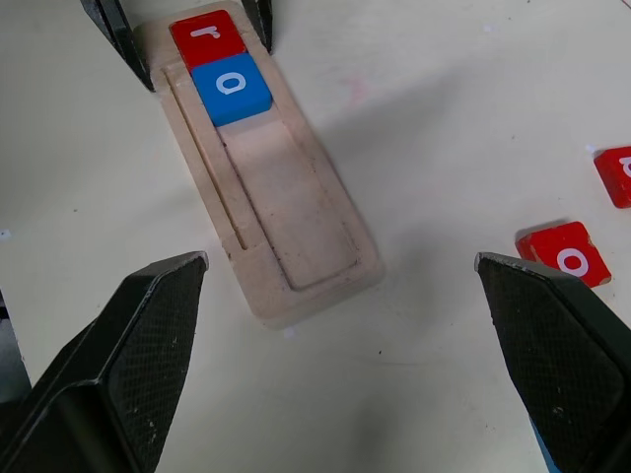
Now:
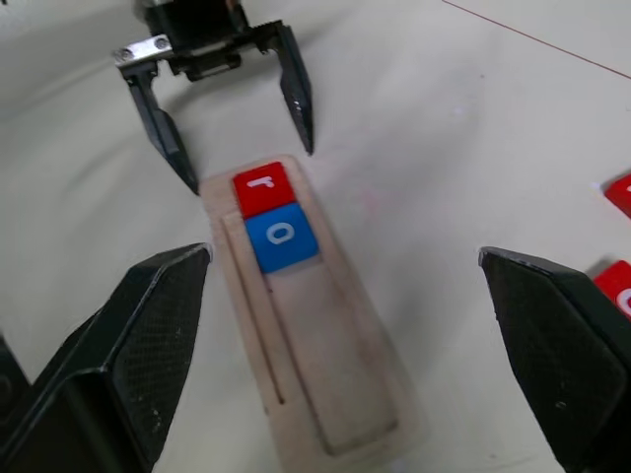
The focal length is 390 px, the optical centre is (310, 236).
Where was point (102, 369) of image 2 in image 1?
on the gripper
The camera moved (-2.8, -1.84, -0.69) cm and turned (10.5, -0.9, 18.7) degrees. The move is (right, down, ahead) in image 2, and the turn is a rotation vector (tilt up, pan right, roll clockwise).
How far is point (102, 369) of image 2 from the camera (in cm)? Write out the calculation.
In image 1: it moves with the camera, so can't triangulate
Depth: about 5.5 cm
